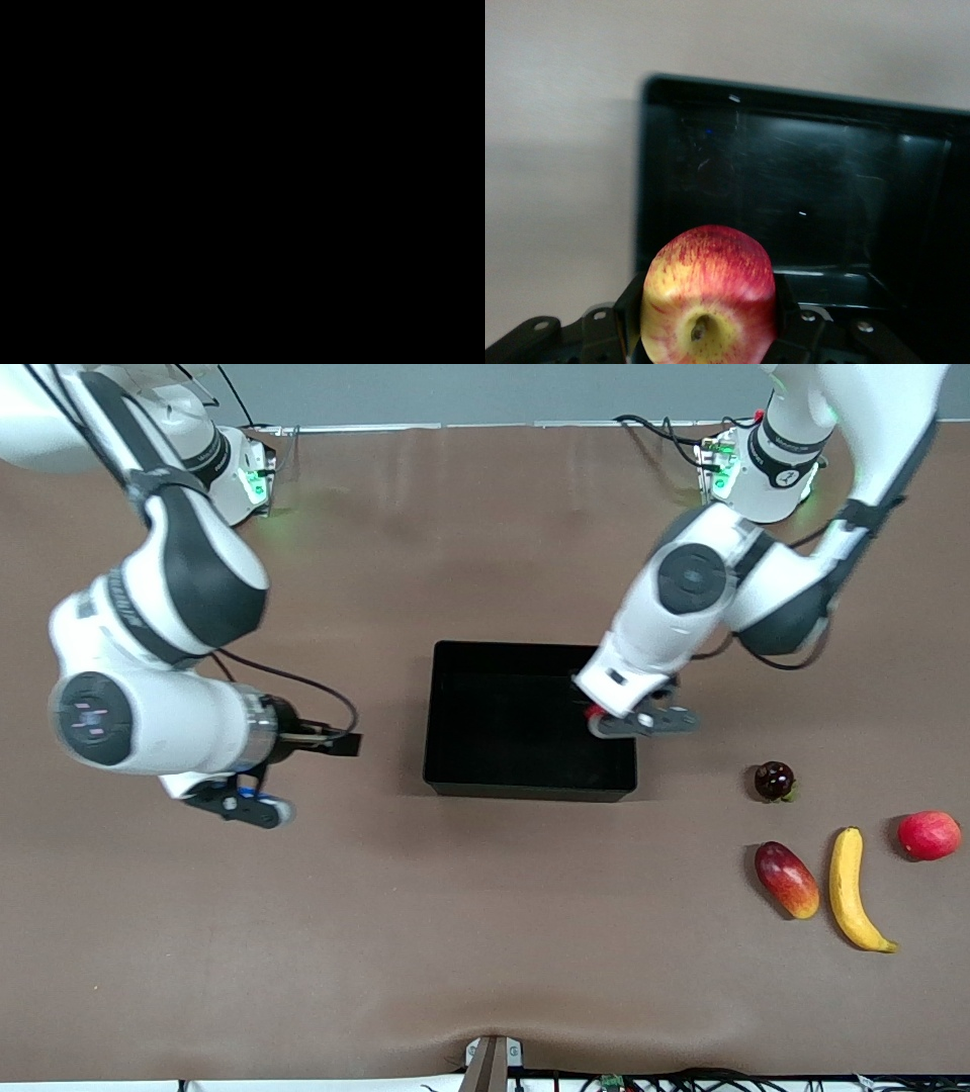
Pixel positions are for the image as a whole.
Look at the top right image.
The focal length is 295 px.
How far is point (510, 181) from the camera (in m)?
0.303
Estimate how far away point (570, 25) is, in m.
0.276
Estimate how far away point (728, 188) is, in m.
0.313
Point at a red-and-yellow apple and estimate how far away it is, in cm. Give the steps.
Location: (709, 296)
Edges: (643, 294), (774, 294)
Size in the image = 774 - 643 = 131 px
Actual size ≈ 6.2 cm
Depth = focal length * actual size / size in the image = 295 * 6.2 / 131 = 14.0 cm
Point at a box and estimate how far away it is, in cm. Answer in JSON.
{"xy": [803, 174], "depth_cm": 31.3}
